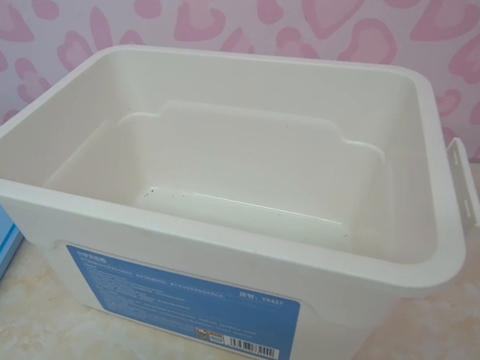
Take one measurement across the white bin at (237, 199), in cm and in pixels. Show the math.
True size ≈ 32.4 cm
Edges: (13, 118), (464, 254)
Apparent size = √((464 - 13)² + (254 - 118)²) = 471 px
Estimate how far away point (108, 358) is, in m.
0.33
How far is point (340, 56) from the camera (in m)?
0.46
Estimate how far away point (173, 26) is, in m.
0.46
